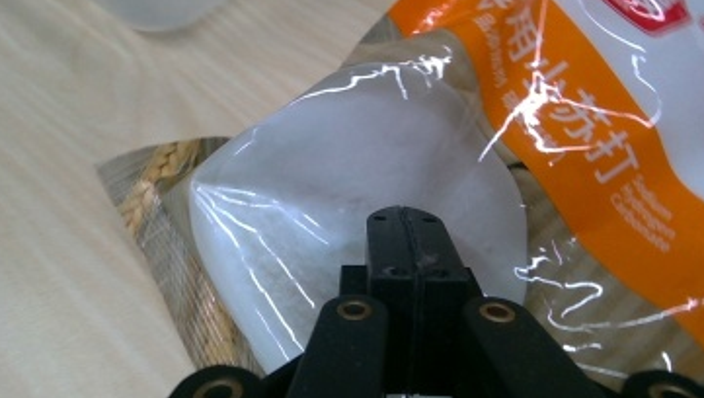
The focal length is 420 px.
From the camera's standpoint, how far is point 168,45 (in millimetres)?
176

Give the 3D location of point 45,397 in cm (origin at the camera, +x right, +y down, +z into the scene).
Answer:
(-8.6, 5.6, 11.8)

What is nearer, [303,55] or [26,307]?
[26,307]

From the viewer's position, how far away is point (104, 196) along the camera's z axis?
0.146 m

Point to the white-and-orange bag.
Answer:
(568,143)

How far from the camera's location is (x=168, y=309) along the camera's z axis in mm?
127

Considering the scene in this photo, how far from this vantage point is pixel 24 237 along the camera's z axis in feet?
0.459

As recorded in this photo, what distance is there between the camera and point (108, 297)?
5.13 inches

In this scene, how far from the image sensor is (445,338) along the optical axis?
0.075m

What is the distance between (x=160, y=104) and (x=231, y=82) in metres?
0.028

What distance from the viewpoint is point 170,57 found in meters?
0.174

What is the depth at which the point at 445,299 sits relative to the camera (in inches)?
2.93

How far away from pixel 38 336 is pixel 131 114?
8.2 cm

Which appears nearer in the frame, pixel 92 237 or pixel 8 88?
pixel 92 237

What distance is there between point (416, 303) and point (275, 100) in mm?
112

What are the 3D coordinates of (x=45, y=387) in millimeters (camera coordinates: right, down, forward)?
(-87, 54, 119)

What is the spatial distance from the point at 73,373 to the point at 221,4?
152mm
